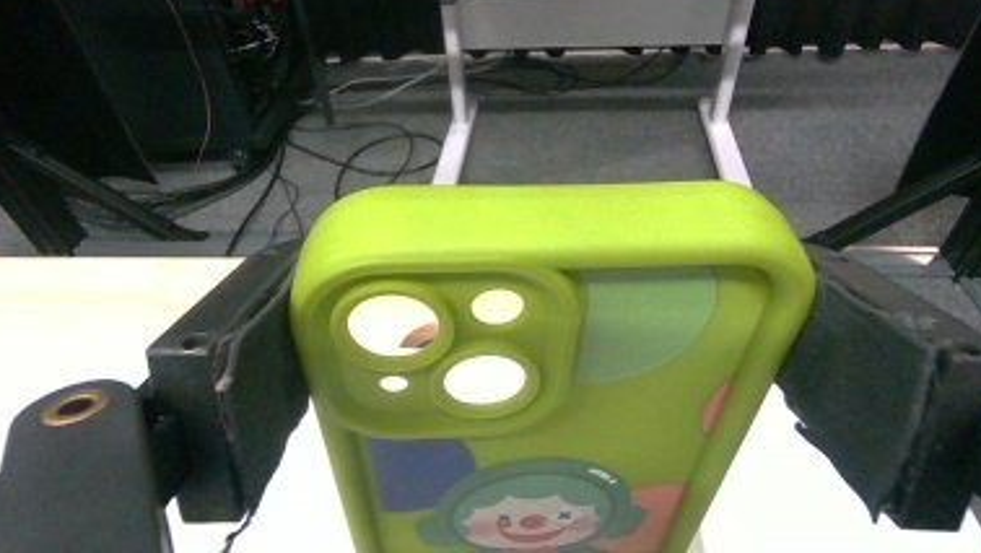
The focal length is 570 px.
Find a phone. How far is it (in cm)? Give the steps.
Location: (548, 328)
Opposite edges: (304, 367), (777, 367)
Size in the image = 777 - 304 = 473 px
True size ≈ 6.9 cm
Distance from the camera = focal length * true size / size in the image = 570 * 6.9 / 473 = 8.3 cm
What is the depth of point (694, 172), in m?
1.53
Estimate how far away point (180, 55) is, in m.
1.32
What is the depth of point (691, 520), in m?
0.11
